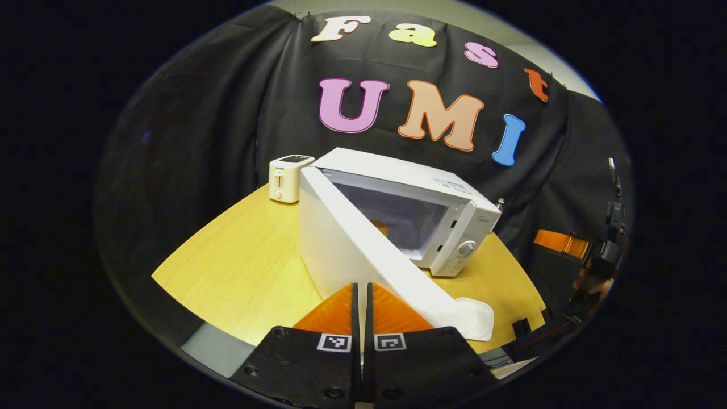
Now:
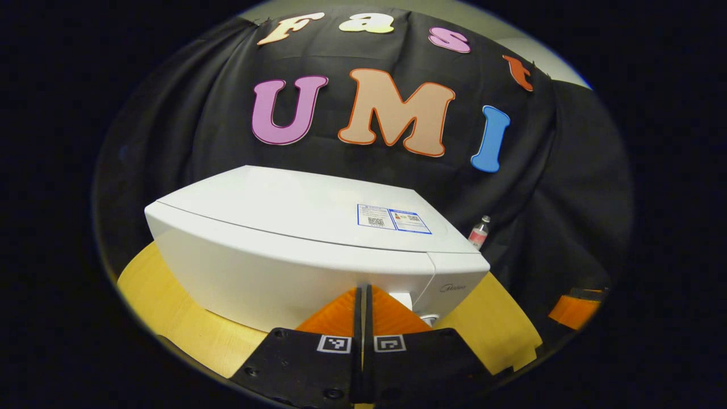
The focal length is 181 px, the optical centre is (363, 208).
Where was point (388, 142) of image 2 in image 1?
[434, 138]
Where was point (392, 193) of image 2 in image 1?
[443, 174]
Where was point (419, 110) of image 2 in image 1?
[457, 116]
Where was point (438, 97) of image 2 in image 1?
[471, 106]
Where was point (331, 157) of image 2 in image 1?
[390, 145]
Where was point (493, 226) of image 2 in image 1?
[507, 209]
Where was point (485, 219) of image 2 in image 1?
[500, 200]
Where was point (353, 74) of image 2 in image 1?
[410, 84]
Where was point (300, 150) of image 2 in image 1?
[363, 138]
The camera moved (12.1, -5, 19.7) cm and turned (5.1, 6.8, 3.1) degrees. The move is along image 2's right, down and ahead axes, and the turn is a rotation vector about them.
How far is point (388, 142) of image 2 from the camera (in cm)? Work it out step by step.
In image 1: (434, 138)
Lens distortion: too large to triangulate
Estimated depth ≈ 54.3 cm
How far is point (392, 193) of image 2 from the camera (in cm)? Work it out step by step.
In image 1: (443, 174)
Lens distortion: too large to triangulate
Estimated depth ≈ 31.1 cm
